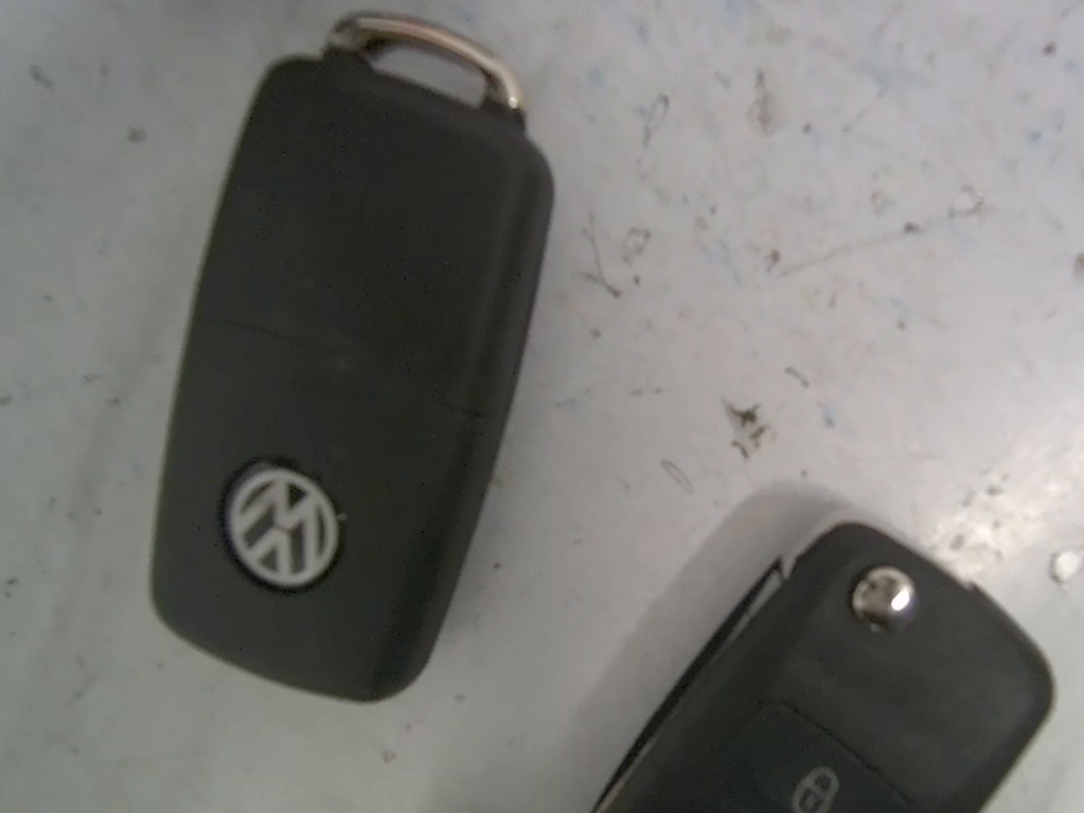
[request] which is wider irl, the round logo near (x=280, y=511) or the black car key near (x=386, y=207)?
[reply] The black car key
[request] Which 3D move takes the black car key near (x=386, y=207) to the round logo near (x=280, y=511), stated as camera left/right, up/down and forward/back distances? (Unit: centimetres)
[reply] Left 1.2 cm / down 2.8 cm / forward 0.4 cm
